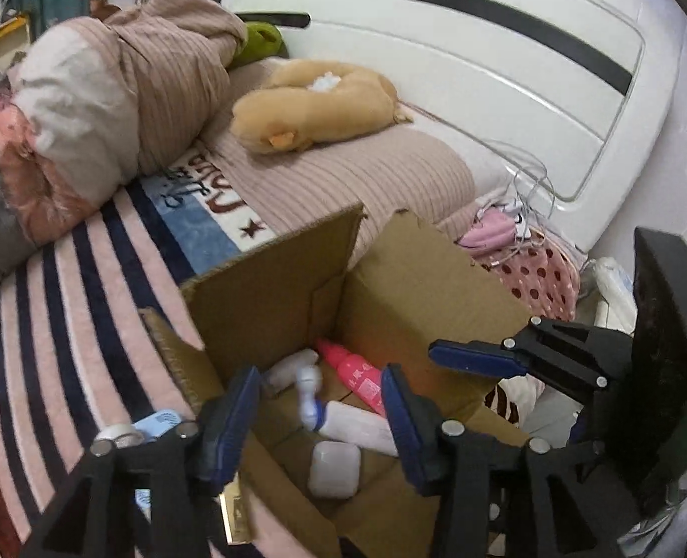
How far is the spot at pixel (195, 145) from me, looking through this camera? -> ~546 mm
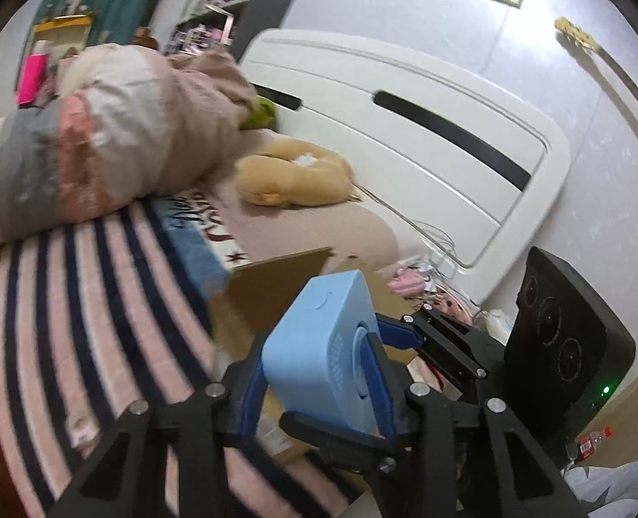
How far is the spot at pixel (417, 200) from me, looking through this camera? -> ~694 mm
